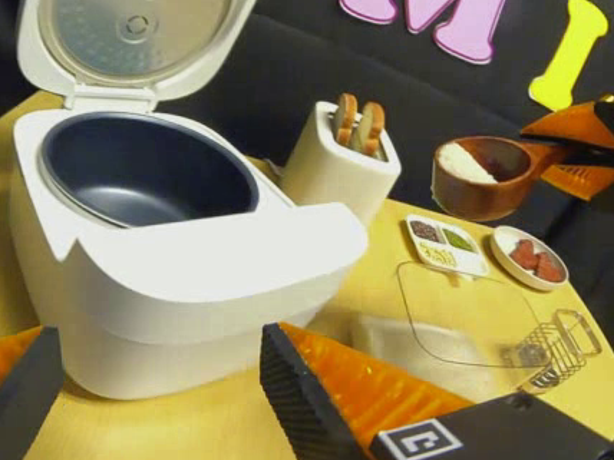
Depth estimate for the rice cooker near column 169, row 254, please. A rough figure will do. The depth is 25 cm.
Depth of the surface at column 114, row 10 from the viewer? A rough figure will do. 35 cm or so.
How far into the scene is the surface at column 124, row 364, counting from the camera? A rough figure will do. The surface at column 124, row 364 sits about 28 cm away.
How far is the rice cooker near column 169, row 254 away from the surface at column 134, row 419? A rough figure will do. It comes to 20 cm.
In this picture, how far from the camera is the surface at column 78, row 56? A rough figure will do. Maybe 37 cm.
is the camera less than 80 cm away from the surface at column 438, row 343 yes
